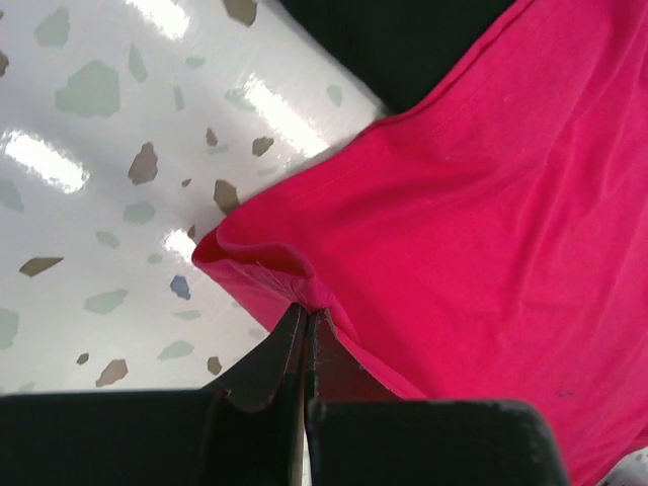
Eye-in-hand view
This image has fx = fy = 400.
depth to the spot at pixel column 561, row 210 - 0.302 metres
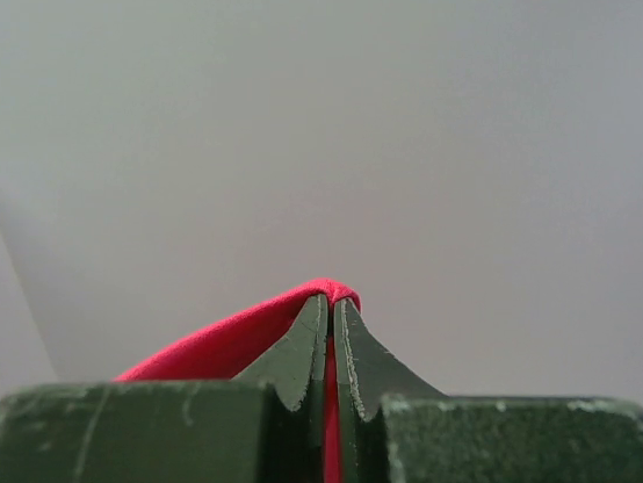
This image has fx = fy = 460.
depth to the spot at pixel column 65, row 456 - 0.031 metres
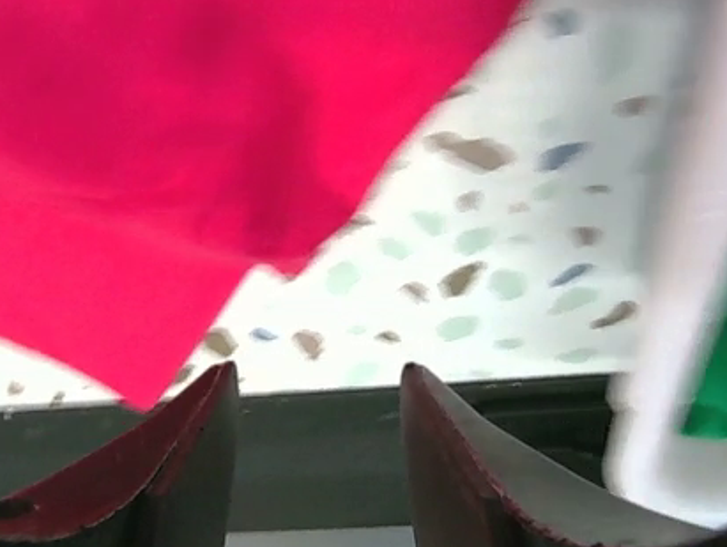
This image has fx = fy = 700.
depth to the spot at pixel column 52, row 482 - 0.082 metres
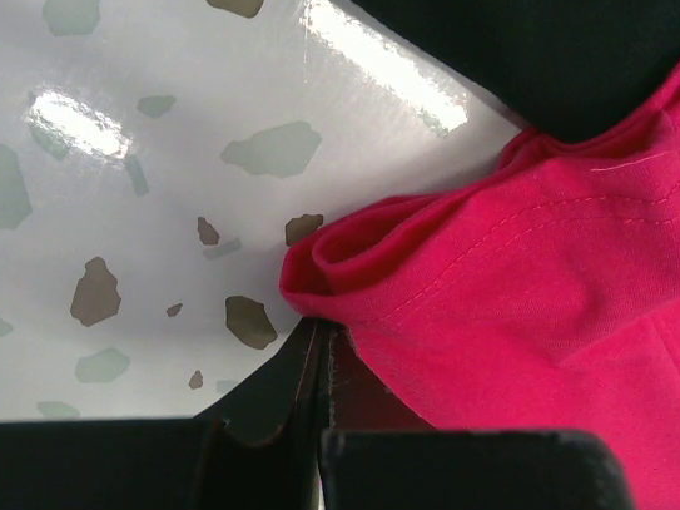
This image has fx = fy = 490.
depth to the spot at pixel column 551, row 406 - 0.178 metres
